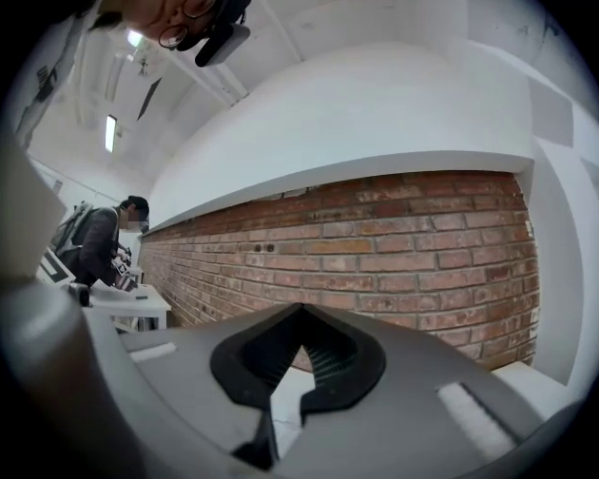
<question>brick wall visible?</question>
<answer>yes</answer>
